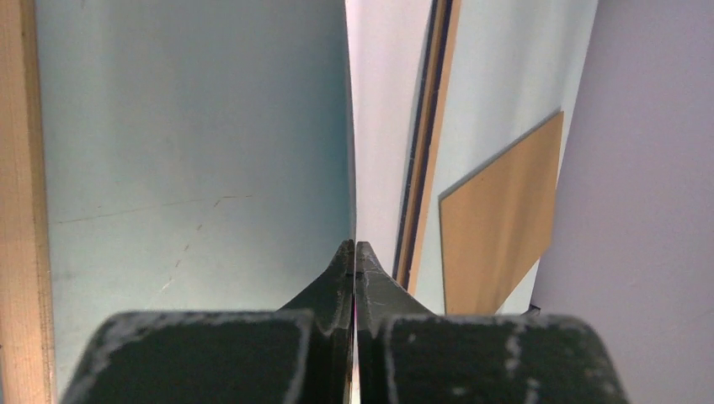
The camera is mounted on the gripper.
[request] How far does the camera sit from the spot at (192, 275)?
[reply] about 0.245 metres
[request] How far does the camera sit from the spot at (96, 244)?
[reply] about 0.201 metres
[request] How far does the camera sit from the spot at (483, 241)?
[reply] about 0.556 metres
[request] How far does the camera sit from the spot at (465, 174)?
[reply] about 0.477 metres
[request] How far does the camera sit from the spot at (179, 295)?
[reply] about 0.242 metres
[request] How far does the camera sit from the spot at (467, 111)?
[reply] about 0.446 metres
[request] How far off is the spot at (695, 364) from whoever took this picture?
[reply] about 0.703 metres
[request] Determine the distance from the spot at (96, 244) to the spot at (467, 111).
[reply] about 0.396 metres
